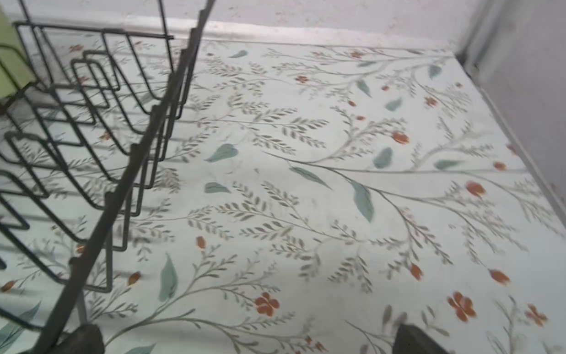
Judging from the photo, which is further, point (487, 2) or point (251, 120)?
point (487, 2)

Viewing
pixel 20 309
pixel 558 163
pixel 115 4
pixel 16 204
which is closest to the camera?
pixel 20 309

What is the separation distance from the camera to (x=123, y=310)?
0.626ft

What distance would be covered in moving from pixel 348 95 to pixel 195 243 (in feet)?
0.76

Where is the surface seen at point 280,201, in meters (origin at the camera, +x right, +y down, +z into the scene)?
(-0.004, 0.018, 0.257)

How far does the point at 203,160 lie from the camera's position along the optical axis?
0.28 meters

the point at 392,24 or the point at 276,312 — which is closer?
the point at 276,312

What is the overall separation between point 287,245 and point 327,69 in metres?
0.24

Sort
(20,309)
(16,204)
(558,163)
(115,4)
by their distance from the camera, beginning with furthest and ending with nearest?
(115,4), (558,163), (16,204), (20,309)

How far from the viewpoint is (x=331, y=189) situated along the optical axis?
0.27 m

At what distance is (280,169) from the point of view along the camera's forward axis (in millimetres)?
279

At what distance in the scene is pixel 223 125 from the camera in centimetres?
30.8

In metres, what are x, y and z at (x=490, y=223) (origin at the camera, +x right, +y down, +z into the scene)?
(0.161, 0.034, 0.263)

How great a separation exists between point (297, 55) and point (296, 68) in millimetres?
29

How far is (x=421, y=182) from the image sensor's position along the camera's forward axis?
28.3 cm

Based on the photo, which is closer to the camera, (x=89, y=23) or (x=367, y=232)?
(x=367, y=232)

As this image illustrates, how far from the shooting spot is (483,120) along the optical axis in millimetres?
343

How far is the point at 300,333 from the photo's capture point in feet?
0.64

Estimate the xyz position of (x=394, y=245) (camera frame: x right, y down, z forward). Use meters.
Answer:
(0.081, 0.047, 0.241)

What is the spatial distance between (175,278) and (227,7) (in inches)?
14.47

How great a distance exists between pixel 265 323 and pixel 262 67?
281 millimetres

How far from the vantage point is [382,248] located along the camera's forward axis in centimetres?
23.9

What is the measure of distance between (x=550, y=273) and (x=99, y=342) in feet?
0.94
